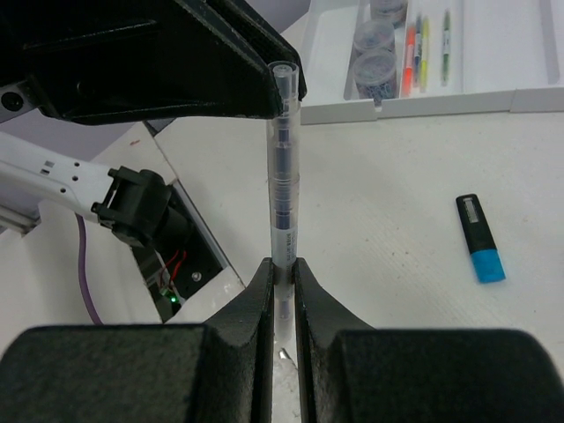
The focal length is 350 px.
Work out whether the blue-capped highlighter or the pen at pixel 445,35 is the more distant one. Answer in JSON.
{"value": "pen"}

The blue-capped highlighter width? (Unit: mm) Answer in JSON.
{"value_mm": 26}

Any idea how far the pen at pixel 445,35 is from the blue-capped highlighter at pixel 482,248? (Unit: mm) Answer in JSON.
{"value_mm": 346}

